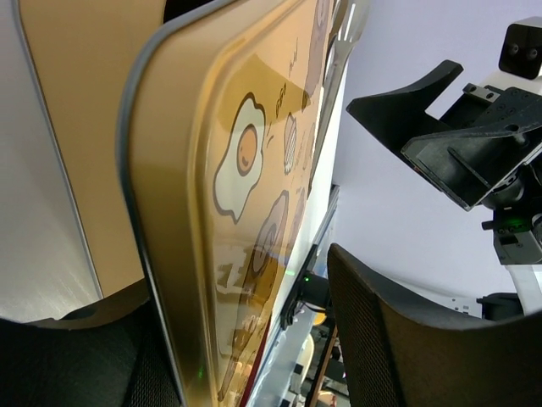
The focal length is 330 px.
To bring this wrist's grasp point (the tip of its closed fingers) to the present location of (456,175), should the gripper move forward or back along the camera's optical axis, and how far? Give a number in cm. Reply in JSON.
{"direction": "forward", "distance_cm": 9.7}

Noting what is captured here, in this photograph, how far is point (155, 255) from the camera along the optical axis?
0.200ft

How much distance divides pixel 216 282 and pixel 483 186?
9.69 inches

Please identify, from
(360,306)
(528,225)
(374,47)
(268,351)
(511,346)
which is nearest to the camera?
(511,346)

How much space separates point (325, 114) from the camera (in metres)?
0.468

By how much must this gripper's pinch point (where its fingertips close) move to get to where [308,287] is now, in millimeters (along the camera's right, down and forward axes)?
(81, 155, 548)

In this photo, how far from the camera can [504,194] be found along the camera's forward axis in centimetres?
31.6

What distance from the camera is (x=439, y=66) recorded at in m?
0.328

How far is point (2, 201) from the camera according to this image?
0.115 meters

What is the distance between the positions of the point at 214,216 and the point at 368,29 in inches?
27.78

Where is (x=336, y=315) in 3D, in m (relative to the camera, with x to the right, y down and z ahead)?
(0.022, 0.038, 0.114)

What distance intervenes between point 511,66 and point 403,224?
0.631 meters

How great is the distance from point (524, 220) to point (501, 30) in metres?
0.416

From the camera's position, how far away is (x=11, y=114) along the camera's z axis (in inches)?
4.35

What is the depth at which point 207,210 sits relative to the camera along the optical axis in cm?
6.0

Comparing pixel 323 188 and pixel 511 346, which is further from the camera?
pixel 323 188

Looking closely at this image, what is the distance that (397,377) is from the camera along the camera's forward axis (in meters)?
0.065

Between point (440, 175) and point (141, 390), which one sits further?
point (440, 175)

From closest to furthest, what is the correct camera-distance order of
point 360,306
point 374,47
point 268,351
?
point 360,306, point 268,351, point 374,47

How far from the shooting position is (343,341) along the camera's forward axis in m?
0.104

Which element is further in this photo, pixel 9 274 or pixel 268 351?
pixel 268 351

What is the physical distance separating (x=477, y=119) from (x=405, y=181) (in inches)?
22.29

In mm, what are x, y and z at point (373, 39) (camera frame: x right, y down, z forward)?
(200, -328, 653)

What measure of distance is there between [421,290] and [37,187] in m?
1.007

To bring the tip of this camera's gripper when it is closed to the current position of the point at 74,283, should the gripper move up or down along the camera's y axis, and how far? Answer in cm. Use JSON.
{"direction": "down", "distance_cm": 1.9}

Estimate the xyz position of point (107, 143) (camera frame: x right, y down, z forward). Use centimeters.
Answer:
(-7.3, -2.7, 14.7)

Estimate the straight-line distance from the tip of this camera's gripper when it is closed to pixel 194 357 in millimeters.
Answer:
74
